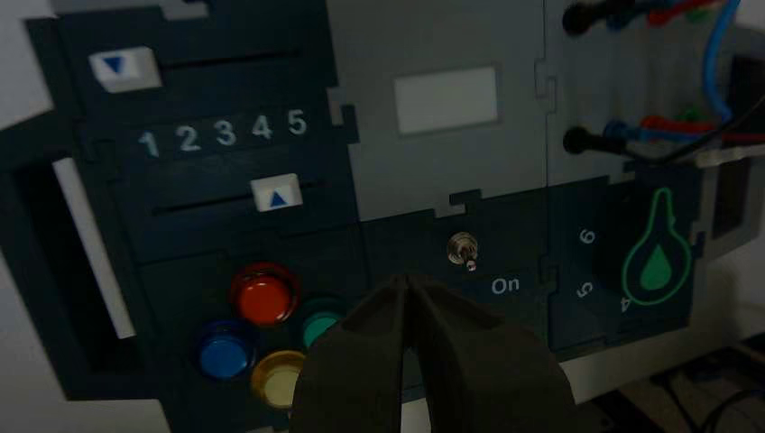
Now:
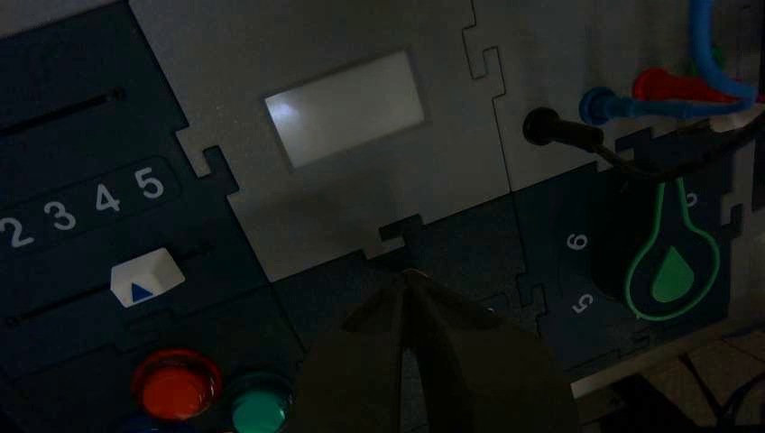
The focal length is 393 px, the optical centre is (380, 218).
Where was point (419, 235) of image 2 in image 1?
[476, 207]
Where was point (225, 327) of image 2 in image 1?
[316, 252]
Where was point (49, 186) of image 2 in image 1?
[226, 108]
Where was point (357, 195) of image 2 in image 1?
[440, 164]
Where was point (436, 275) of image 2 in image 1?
[482, 242]
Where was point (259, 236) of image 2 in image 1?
[363, 181]
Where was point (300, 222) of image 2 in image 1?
[395, 177]
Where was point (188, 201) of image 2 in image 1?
[319, 142]
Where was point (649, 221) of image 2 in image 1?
[644, 222]
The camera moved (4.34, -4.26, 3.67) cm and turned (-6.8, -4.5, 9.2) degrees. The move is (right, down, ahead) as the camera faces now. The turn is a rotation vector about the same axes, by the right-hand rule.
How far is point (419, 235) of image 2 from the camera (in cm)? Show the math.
Same point in image 1: (476, 207)
Lens distortion: small
With the camera's turn undone = (476, 207) rotated by (6.8, 4.5, -9.2) degrees = (504, 141)
Disparity in y = 141 - 235 = -94 px
Pixels from centre = 141 - 218 = -77 px
Depth = (focal length × move down - pixels from centre × move ahead) / disparity = (393 × (-4.26) - (-77) × 3.67) / (-94) = (-1674.18 - (-282.59)) / (-94) = -1391.59 / (-94) = 14.8 cm
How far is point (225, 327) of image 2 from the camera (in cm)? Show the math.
Same point in image 1: (316, 252)
Lens distortion: small
With the camera's turn undone = (316, 252) rotated by (6.8, 4.5, -9.2) degrees = (350, 213)
Disparity in x = 350 - 225 = 125 px
Pixels from centre = 350 - 380 = -30 px
Depth = (focal length × move right - pixels from centre × move ahead) / disparity = (393 × 4.34 - (-30) × 3.67) / 125 = (1705.62 - (-110.1)) / 125 = 1815.72 / 125 = 14.5 cm
